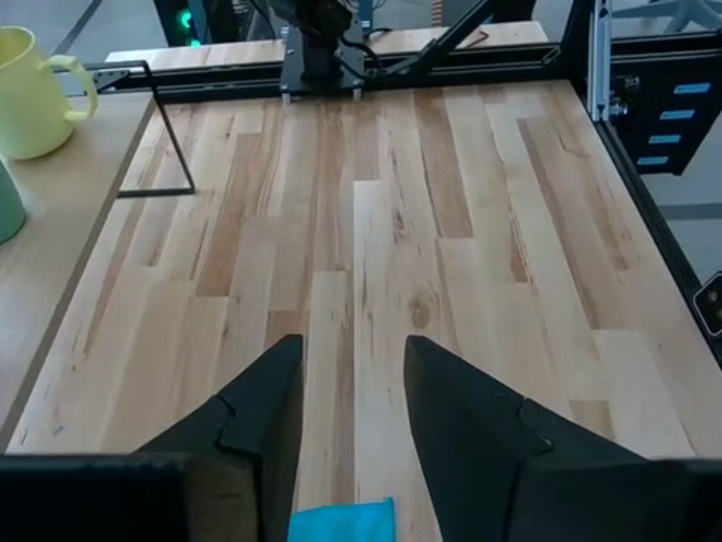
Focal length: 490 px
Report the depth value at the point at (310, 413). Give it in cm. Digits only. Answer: 42.3
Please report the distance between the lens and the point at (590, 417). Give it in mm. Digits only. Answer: 419
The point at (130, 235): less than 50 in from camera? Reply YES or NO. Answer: YES
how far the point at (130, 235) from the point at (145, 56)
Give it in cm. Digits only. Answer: 45.4
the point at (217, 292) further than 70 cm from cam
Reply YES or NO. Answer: NO
